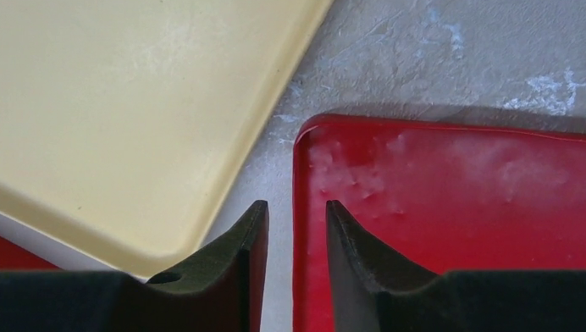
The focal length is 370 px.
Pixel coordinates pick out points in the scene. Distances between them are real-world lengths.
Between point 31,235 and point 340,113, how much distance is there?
21.4 centimetres

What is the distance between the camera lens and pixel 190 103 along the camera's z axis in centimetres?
16.4

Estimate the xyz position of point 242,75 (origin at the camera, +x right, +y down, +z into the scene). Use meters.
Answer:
(-0.021, -0.037, 0.152)

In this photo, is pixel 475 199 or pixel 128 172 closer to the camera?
pixel 475 199

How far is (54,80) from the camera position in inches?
6.72

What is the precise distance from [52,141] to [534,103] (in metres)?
0.222

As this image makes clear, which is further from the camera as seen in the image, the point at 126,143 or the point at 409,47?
the point at 126,143

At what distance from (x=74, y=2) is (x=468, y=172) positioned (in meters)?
0.178

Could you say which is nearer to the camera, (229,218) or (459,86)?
(459,86)

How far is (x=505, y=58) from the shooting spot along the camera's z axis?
0.132 m

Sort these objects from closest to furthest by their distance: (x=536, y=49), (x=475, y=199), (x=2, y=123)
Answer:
(x=536, y=49)
(x=475, y=199)
(x=2, y=123)

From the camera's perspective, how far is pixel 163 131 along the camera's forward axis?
174mm

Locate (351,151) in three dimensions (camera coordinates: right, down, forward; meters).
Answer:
(0.026, -0.007, 0.162)

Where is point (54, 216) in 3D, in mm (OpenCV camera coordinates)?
(-138, 29, 214)

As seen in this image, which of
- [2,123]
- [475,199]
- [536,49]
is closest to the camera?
[536,49]

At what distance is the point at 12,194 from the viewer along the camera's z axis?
8.34 inches

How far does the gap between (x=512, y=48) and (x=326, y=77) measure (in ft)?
0.225

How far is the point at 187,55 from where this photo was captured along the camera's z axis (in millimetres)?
152

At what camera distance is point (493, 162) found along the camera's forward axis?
152 millimetres

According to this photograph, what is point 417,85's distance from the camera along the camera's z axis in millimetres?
143

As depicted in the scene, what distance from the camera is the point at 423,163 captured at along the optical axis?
15.8cm

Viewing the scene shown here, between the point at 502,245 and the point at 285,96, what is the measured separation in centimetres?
12.3

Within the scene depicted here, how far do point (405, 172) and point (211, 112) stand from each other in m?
0.090
